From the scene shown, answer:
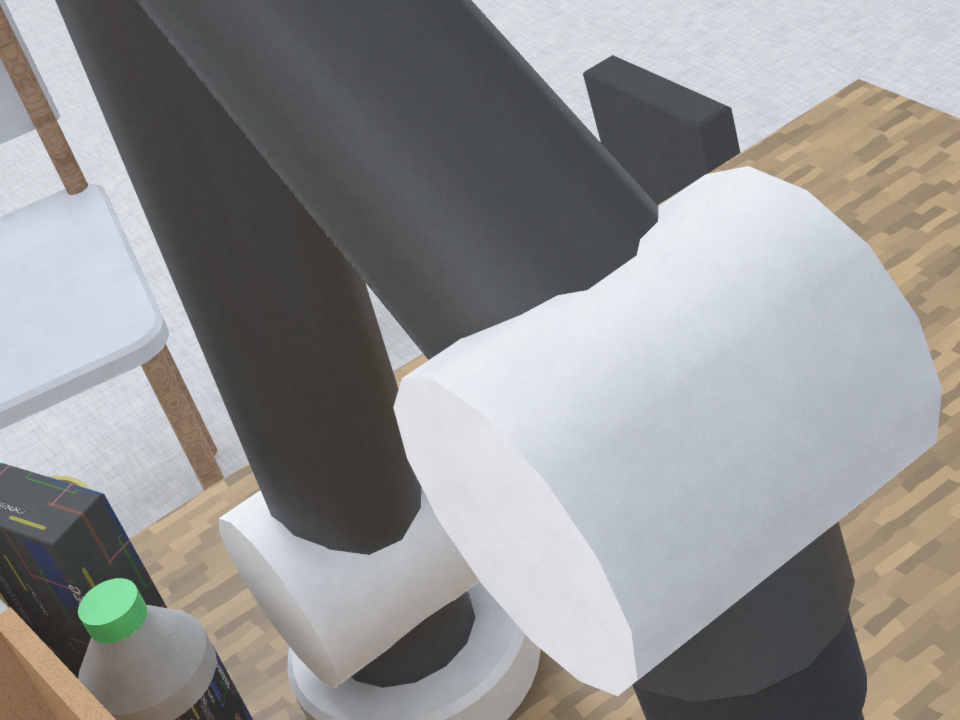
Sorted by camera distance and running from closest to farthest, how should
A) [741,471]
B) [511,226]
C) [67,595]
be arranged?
[741,471], [511,226], [67,595]

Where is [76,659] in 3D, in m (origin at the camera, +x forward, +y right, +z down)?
(0.908, -0.219, 0.162)

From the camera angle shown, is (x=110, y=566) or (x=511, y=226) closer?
(x=511, y=226)

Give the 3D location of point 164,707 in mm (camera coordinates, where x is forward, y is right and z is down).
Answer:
(809, -152, 168)

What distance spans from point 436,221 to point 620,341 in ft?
0.21

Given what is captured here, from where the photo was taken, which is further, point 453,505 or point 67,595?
point 67,595

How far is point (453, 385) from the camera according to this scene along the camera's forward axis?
0.42m

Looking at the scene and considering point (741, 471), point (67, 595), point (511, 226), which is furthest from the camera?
point (67, 595)

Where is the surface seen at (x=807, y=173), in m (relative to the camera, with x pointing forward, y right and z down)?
(1.182, 0.231, -0.132)

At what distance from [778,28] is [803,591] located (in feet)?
8.37

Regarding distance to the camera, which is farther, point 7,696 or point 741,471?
point 7,696

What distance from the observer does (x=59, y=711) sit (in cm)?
77.2

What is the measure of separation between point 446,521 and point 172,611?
0.39 m

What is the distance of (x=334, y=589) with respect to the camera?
79.2 cm

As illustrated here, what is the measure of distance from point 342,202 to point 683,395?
0.390 feet

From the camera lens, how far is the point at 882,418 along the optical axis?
43.7cm

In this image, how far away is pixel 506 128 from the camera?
45.8 centimetres

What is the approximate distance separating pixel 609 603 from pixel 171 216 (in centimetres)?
31.3

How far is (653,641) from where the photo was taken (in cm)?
41.9

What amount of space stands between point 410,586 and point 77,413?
1840 mm

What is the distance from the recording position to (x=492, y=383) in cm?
41.7

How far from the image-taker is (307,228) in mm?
674

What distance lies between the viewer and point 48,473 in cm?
245.7
